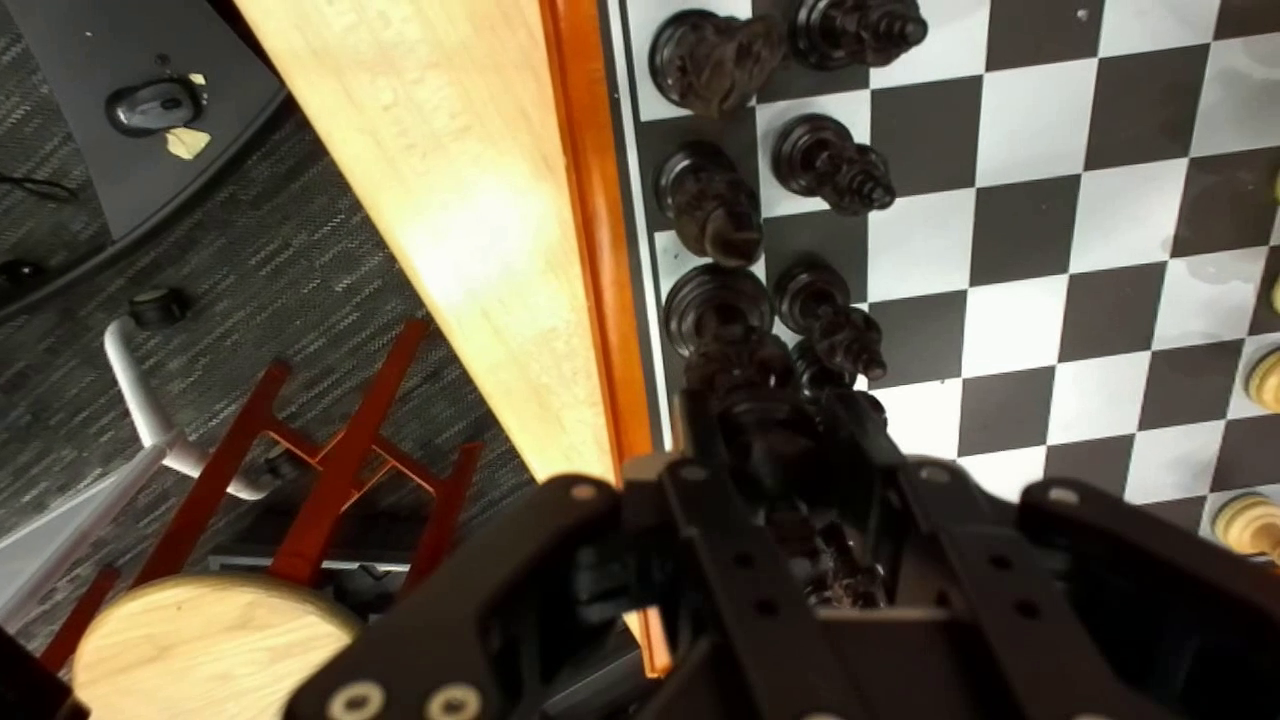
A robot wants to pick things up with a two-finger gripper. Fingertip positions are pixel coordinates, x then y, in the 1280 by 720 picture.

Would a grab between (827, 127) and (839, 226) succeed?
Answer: Yes

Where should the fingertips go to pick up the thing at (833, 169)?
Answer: [[820, 260], [876, 80]]

